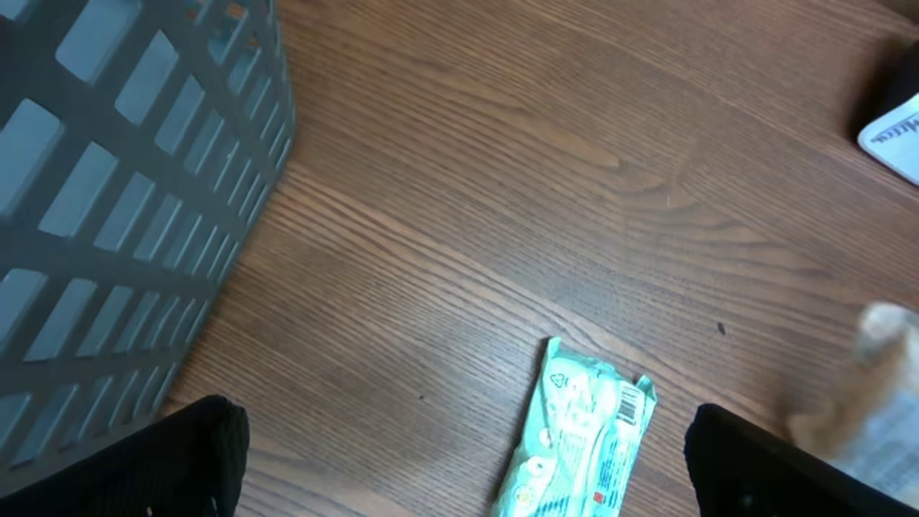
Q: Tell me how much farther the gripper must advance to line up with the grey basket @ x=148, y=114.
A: 7.5 cm
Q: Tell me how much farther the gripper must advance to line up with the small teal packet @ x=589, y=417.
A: 14.8 cm
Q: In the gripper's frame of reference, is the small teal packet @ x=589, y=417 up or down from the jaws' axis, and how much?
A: down: 14.5 cm
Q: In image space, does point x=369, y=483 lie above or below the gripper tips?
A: below
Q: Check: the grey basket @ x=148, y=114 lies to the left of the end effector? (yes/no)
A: yes
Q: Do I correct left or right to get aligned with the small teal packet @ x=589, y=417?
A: right
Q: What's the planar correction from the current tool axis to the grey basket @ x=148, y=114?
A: left: 9.5 cm / up: 5.0 cm
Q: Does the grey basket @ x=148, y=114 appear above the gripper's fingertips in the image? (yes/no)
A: yes
